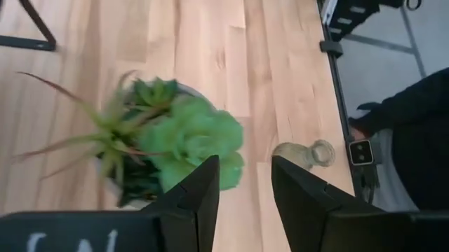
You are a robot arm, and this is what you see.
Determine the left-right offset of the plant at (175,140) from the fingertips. Left 53 mm.
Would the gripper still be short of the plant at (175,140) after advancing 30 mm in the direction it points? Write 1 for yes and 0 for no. 1
